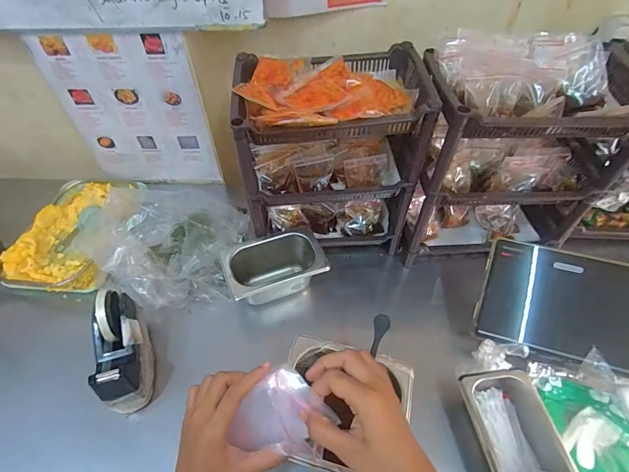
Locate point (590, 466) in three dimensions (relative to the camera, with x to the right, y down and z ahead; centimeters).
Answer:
(37.5, 31.3, 51.0)

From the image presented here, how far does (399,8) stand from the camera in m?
0.652

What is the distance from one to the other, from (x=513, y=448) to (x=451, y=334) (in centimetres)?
19.3

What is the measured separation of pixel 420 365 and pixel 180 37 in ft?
2.339

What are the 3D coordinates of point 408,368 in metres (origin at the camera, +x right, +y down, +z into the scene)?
(0.132, 0.189, 0.519)

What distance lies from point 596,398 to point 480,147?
0.445 meters

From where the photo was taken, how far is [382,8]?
0.661 meters

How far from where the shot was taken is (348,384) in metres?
0.311

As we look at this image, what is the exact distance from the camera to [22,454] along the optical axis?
54.1 centimetres

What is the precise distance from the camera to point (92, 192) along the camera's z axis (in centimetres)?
82.1

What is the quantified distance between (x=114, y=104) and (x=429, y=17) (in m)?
0.632

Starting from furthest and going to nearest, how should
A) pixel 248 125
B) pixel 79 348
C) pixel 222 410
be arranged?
pixel 79 348 > pixel 248 125 > pixel 222 410

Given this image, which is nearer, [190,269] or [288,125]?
[288,125]

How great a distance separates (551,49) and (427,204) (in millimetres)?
293

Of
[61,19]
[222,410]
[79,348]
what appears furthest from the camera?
[79,348]

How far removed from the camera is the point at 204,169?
86.9 cm

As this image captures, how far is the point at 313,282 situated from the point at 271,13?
1.788 feet

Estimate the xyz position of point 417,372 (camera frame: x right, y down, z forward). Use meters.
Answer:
(0.178, 0.239, 0.638)

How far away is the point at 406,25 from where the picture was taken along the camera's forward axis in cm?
66.4

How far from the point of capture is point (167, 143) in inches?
31.57

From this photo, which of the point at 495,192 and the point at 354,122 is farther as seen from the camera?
the point at 495,192

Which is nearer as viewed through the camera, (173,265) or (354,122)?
(354,122)

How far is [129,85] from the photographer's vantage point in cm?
69.4
